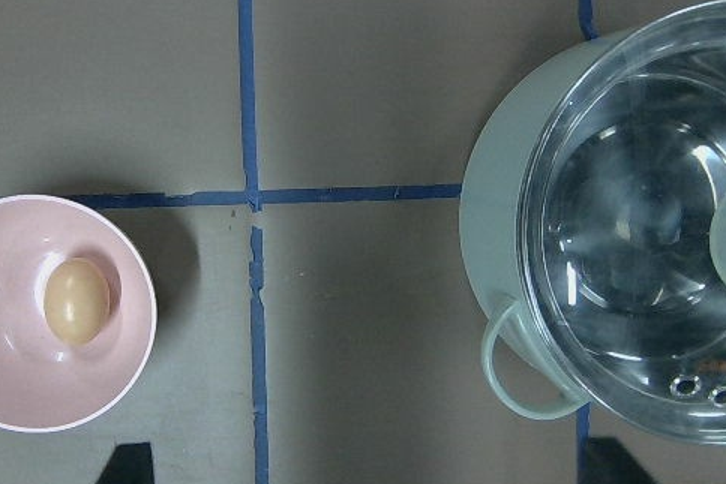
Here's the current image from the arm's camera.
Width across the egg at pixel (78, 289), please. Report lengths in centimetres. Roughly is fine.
roughly 4 centimetres
